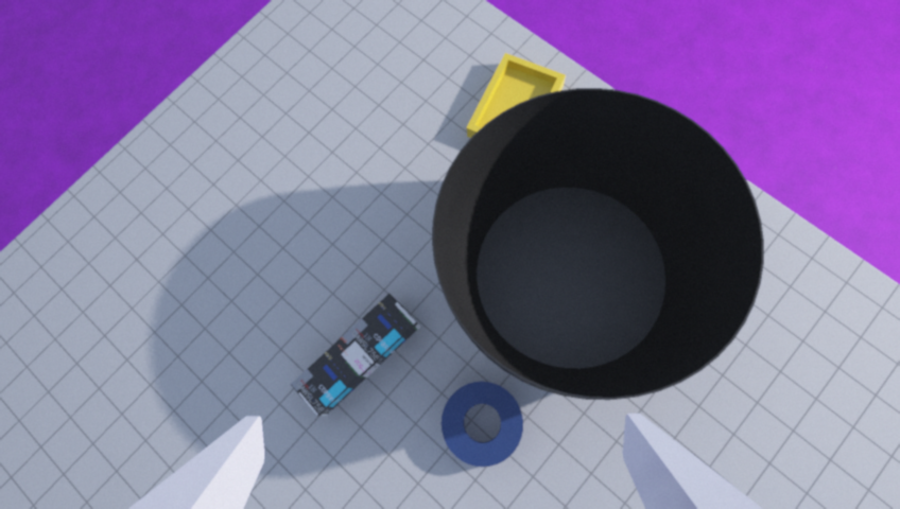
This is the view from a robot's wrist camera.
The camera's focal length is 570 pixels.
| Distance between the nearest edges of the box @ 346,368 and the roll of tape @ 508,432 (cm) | 7 centimetres |
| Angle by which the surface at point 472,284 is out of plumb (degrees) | 28 degrees |
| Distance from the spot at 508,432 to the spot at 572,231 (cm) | 19 centimetres |
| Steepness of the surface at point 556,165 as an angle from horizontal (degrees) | 68 degrees |
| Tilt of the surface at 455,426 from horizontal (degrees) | 0 degrees |
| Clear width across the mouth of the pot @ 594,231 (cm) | 23 centimetres |
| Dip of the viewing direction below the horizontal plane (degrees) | 74 degrees |
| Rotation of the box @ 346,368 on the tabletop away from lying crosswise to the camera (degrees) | 43 degrees |
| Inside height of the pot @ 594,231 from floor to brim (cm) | 13 centimetres |
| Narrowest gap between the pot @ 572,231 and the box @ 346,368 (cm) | 4 centimetres |
